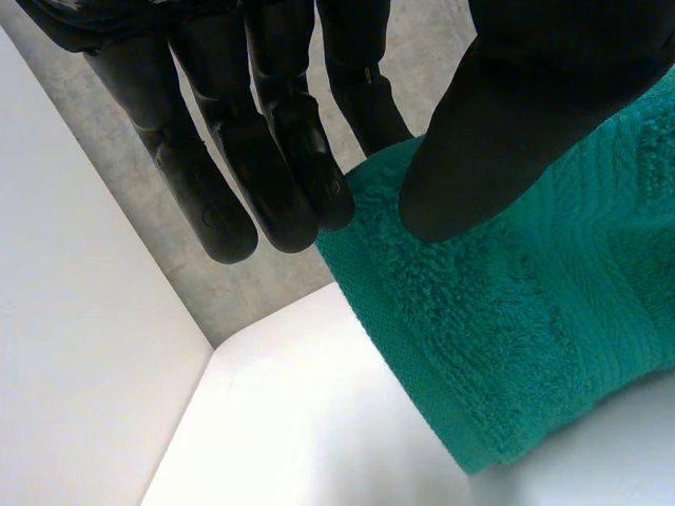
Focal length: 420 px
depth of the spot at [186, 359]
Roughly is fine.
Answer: About 57 centimeters.
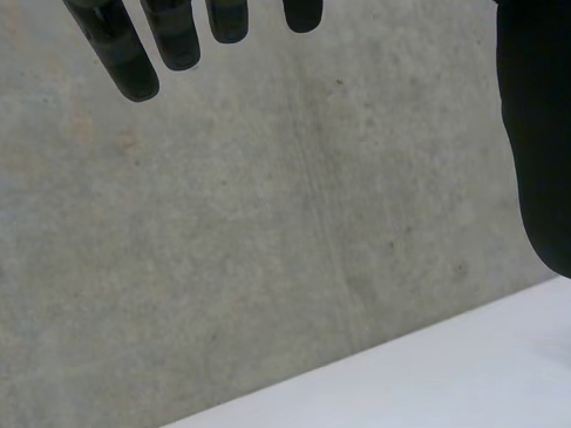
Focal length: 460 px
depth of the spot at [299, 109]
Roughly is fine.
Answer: About 70 centimeters.
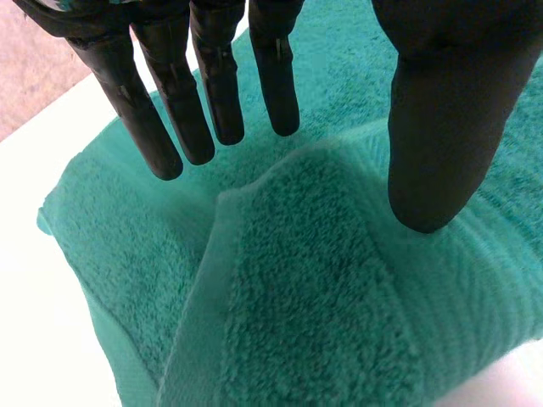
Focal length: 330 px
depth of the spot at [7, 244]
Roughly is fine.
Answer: About 29 centimeters.
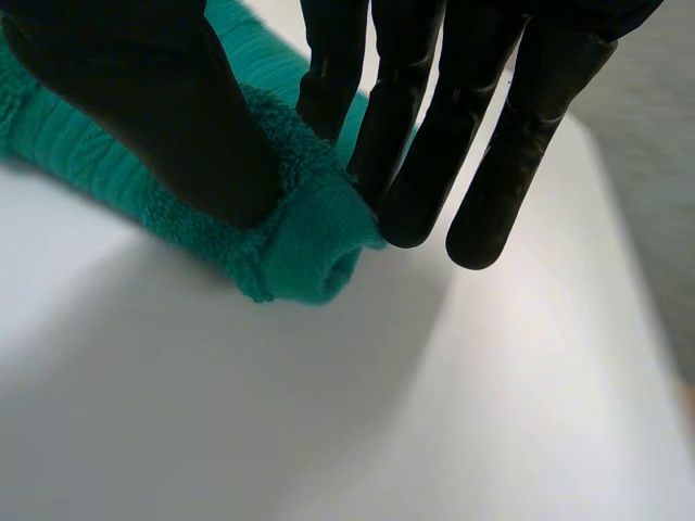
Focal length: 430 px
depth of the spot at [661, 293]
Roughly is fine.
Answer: About 70 centimeters.
